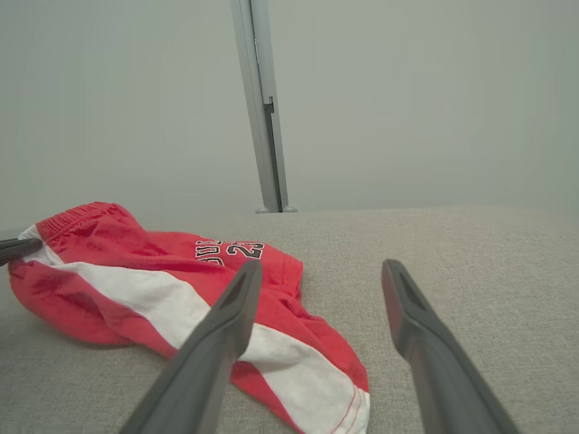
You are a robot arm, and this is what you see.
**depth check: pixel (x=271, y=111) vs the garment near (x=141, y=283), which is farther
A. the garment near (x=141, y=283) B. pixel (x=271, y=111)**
B

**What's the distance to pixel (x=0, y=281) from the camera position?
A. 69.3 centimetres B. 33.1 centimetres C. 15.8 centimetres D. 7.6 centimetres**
B

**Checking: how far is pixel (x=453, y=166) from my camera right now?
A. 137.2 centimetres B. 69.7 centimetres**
B

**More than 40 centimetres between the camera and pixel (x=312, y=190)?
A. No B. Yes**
B

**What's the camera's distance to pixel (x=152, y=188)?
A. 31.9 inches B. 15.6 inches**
A

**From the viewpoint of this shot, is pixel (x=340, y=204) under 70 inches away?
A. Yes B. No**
A

